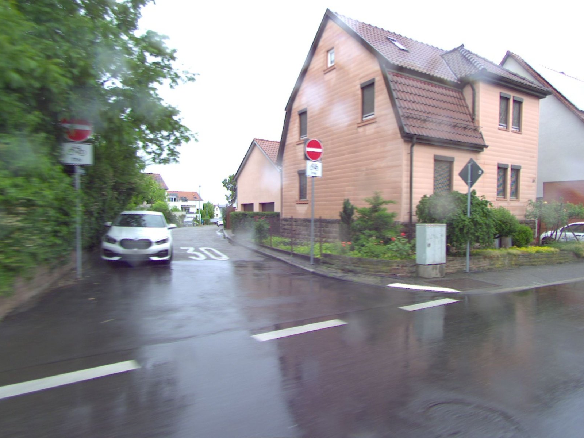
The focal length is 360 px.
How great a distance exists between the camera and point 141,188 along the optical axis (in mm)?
13351

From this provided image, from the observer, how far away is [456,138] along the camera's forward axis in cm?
1322

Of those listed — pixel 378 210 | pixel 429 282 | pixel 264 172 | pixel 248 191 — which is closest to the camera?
pixel 429 282

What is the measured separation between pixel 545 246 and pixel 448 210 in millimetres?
5842

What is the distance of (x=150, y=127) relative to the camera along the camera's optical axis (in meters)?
9.01

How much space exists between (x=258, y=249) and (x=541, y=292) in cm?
1215

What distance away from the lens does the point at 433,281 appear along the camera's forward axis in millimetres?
8520

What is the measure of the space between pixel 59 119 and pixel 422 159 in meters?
10.9

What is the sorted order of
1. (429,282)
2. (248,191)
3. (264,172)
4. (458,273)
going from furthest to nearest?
1. (248,191)
2. (264,172)
3. (458,273)
4. (429,282)

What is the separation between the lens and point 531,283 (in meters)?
9.10

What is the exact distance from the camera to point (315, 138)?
10.6m

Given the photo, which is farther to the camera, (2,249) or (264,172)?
(264,172)

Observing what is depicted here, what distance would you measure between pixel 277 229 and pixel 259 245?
185 inches

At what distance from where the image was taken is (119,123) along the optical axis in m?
7.88

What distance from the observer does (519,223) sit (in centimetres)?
1439

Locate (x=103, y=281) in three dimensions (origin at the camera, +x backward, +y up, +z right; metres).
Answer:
(-8.86, -1.51, -4.72)

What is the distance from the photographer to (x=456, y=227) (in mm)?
10155

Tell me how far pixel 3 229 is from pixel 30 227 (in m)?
0.57

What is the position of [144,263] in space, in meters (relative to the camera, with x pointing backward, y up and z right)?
(-9.29, -1.12, -3.86)

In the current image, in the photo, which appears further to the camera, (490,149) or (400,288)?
(490,149)

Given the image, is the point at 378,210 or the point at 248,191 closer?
the point at 378,210

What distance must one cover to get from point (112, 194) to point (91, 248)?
1.85 metres

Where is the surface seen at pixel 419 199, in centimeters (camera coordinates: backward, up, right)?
(-1106, 57, 387)
